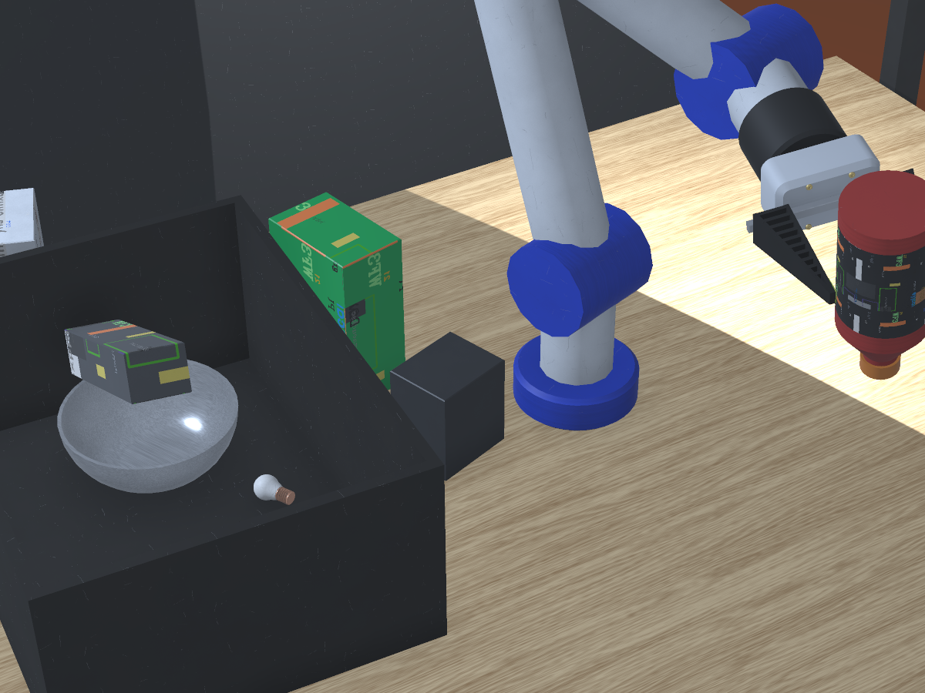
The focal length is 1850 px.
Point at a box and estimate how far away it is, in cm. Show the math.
Position in the image: (453, 399)
Edge pixels: (426, 347), (492, 446)
Size in pixels = √((492 - 426)² + (446 - 347)²) = 119 px
Real size ≈ 10.5 cm
Depth = focal length × real size / size in pixels = 1850 × 10.5 / 119 = 163.2 cm
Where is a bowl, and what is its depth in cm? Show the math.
Position in the image: (149, 433)
Edge pixels: (64, 447), (237, 413)
Size in pixels = √((237 - 64)² + (447 - 413)²) = 176 px
Real size ≈ 14.6 cm
Depth = focal length × real size / size in pixels = 1850 × 14.6 / 176 = 153.5 cm
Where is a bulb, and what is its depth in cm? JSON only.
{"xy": [272, 490], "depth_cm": 151.3}
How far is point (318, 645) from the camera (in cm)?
134.9
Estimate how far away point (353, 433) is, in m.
1.452
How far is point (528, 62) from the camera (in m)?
1.456
